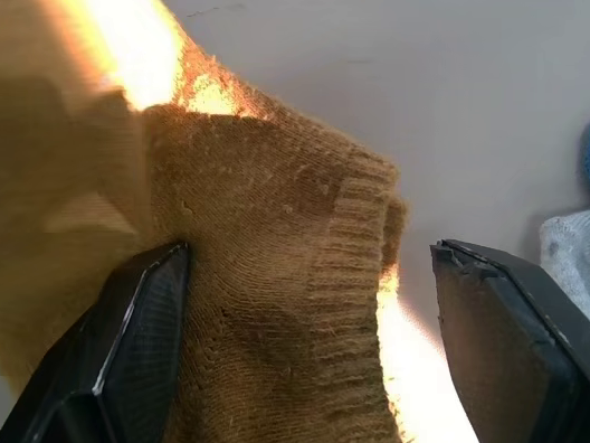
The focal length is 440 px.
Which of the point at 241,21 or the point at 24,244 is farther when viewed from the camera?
the point at 241,21

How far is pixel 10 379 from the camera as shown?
0.080 m

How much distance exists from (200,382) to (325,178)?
0.052 metres

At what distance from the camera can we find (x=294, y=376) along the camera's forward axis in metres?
0.089

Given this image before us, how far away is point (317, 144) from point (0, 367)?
0.260 feet

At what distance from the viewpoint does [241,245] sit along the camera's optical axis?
0.320 ft

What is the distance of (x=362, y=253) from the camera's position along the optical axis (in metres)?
0.097

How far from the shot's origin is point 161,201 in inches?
3.83

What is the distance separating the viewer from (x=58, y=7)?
0.088 meters

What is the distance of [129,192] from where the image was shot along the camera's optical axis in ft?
0.311

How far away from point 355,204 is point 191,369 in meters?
0.050

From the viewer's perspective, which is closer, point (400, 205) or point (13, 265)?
point (13, 265)

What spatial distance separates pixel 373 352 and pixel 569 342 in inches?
1.45

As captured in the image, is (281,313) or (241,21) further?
(241,21)

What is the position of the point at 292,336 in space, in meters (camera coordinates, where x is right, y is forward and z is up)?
(-0.001, 0.090, -0.023)

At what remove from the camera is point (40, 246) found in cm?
8.5

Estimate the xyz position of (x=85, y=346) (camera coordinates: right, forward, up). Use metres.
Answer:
(-0.031, 0.063, -0.018)

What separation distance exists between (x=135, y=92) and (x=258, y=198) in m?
0.036

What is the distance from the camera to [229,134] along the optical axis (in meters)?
0.100

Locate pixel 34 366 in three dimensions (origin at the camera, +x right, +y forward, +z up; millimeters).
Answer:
(-49, 81, -28)

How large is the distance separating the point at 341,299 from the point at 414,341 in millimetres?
25
